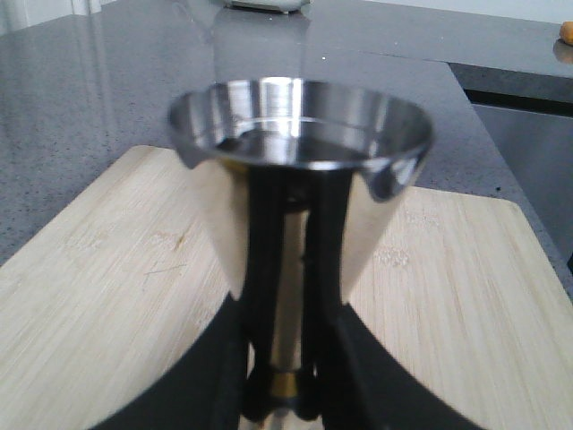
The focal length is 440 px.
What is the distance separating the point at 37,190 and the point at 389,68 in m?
0.505

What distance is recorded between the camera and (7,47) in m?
0.563

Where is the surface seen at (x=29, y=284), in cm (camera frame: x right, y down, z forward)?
(-11.8, 4.0, 20.3)

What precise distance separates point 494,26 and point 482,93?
1.361 feet

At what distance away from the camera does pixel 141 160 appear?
12.25 inches

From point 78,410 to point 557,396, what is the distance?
0.183m

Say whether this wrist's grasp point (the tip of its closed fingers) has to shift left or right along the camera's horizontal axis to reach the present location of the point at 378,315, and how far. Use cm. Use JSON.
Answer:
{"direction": "right", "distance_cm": 4.3}

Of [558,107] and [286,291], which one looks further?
[558,107]

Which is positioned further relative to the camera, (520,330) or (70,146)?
(70,146)

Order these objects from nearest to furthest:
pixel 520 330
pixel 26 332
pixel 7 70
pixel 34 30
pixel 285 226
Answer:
pixel 285 226
pixel 26 332
pixel 520 330
pixel 7 70
pixel 34 30

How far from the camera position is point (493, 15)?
117.2 centimetres

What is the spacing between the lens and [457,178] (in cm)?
37.2

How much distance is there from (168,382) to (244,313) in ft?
0.065

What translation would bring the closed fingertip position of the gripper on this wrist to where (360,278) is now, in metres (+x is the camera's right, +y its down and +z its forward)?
(0.038, 0.009, 0.111)

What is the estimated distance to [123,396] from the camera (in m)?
0.162

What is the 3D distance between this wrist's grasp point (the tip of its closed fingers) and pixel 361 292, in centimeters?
10.9

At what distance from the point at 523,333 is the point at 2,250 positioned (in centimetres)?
27.2

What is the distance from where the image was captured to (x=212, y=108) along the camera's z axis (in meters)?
0.095

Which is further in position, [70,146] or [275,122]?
[70,146]

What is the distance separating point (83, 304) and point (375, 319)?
0.131 metres

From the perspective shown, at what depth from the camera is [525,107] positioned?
0.730 metres

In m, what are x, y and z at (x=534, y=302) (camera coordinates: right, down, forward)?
(0.125, 0.053, 0.225)

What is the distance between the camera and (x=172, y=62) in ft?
1.892

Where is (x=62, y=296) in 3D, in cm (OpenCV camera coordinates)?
(-10.1, 4.4, 20.0)

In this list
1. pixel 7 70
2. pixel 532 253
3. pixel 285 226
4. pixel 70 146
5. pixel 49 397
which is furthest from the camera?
pixel 7 70

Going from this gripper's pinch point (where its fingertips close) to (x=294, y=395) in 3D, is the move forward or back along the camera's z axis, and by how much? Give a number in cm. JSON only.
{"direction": "back", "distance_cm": 1.8}

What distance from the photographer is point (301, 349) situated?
90 mm
